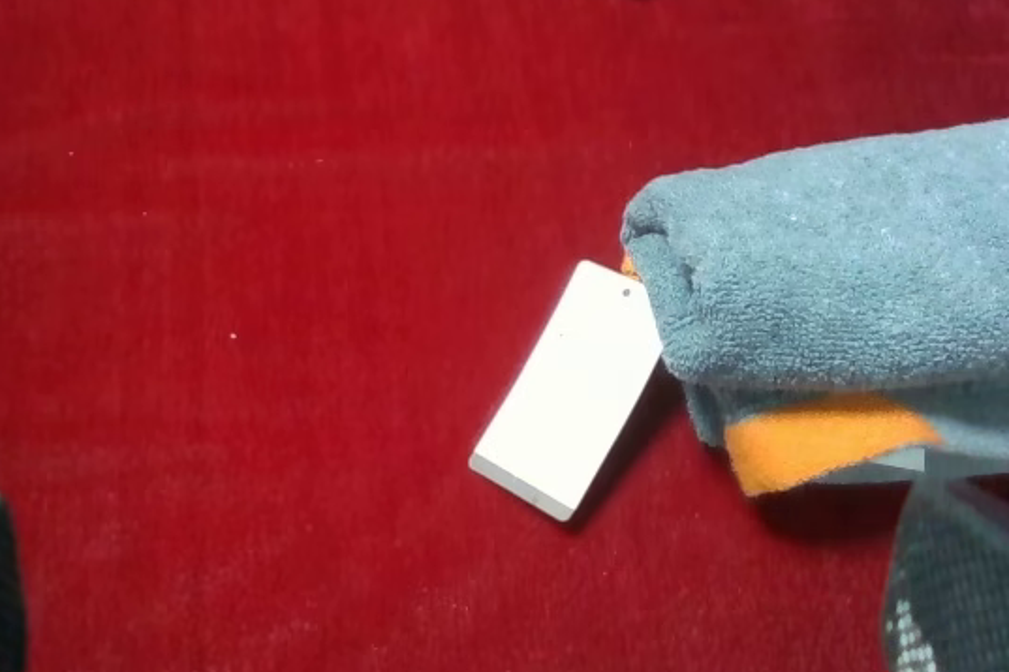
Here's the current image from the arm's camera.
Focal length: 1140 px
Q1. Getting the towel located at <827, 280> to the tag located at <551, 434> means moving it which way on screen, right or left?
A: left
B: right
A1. A

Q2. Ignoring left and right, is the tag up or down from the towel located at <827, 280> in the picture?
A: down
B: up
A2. A

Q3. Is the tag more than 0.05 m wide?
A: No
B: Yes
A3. A

